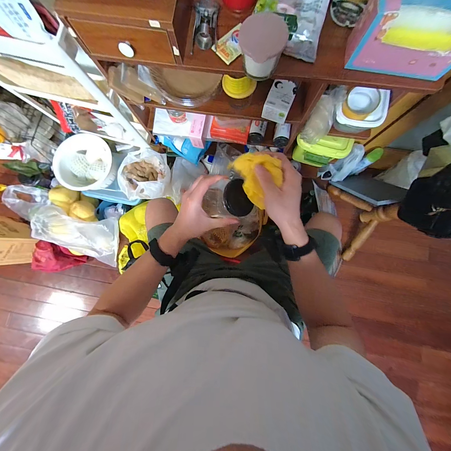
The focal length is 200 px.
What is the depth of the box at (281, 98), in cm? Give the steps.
Endpoints: (287, 80), (271, 121)
True size ≈ 12.7 cm
Apparent size = sqrt((287 - 271)^2 + (121 - 80)^2) = 44 px
Distance from the camera = focal length * true size / apparent size = 200 * 12.7 / 44 = 57.7 cm
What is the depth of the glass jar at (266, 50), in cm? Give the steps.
Endpoints: (263, 12), (263, 80)
True size ≈ 13.9 cm
Apparent size = 80 - 12 = 68 px
Distance from the camera = focal length * true size / apparent size = 200 * 13.9 / 68 = 40.9 cm
